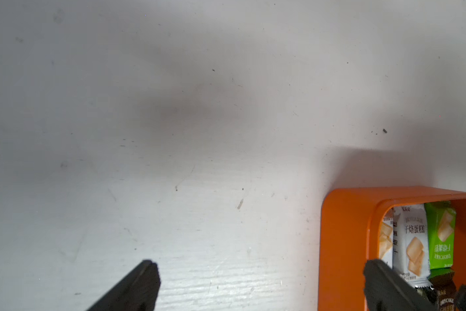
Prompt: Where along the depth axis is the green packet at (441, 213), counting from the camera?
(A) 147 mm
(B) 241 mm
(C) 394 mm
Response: (B)

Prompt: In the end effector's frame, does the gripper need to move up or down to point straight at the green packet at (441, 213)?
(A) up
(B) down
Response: (B)

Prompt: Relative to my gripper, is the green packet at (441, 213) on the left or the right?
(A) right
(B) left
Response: (A)

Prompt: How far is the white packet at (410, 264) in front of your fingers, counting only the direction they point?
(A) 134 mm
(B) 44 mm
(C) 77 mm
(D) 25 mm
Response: (C)

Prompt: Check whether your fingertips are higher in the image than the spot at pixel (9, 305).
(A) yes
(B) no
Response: (A)

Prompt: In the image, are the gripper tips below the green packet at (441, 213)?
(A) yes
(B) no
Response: (A)

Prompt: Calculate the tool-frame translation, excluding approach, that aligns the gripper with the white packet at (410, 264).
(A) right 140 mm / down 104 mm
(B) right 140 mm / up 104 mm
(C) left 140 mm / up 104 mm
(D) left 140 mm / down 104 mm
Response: (A)

